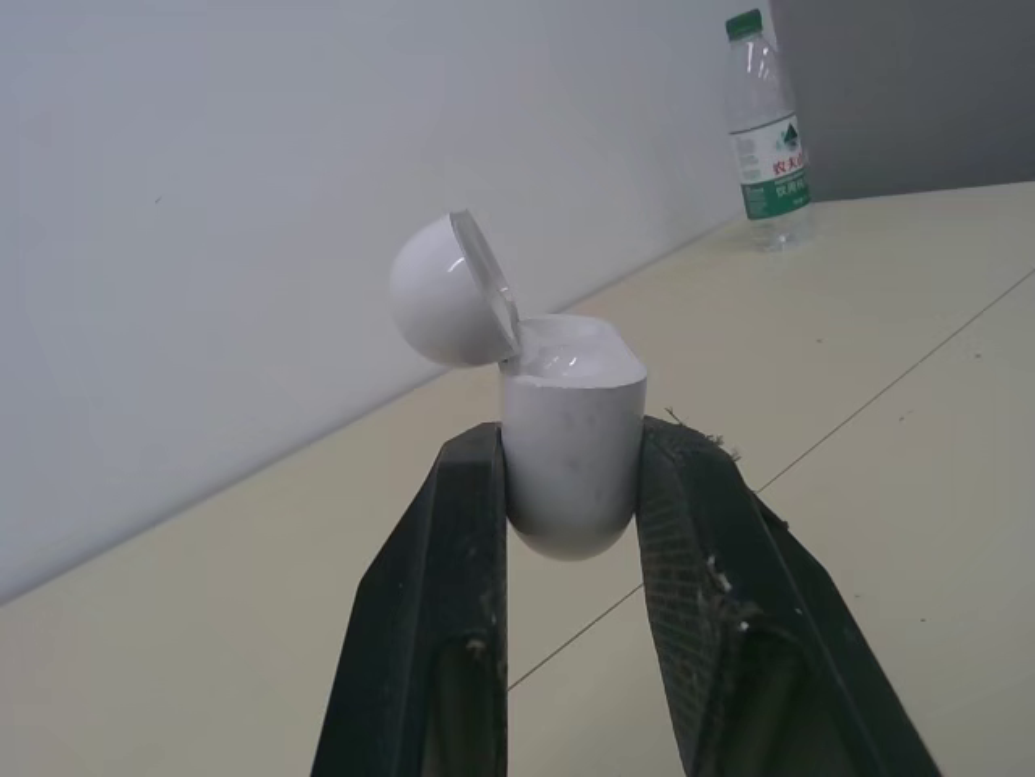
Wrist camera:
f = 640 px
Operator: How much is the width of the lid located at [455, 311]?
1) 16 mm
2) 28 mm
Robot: 1
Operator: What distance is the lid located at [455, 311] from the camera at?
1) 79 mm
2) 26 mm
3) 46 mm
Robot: 1
